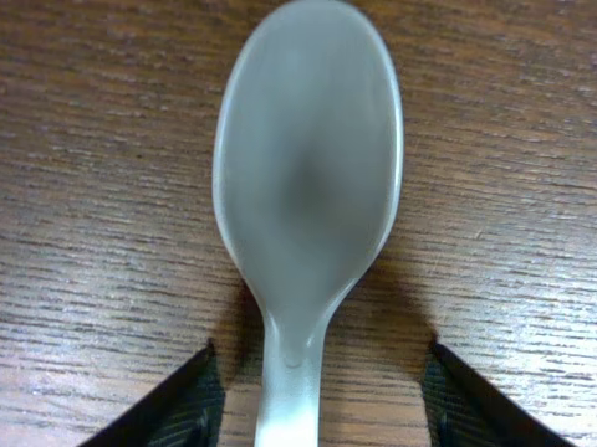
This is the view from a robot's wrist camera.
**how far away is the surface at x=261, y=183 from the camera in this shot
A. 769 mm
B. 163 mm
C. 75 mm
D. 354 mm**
C. 75 mm

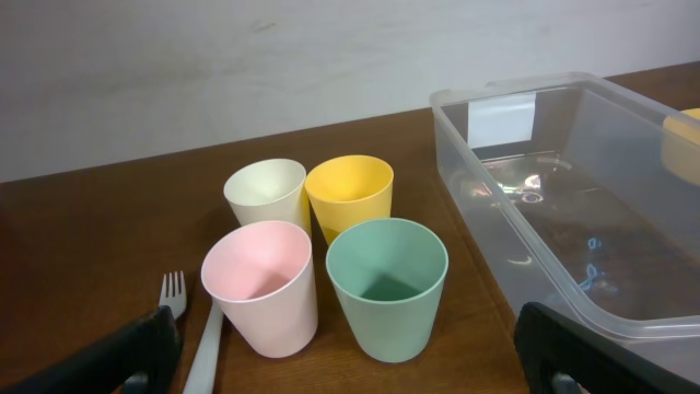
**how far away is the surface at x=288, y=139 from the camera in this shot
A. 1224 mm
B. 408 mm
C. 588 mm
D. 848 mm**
C. 588 mm

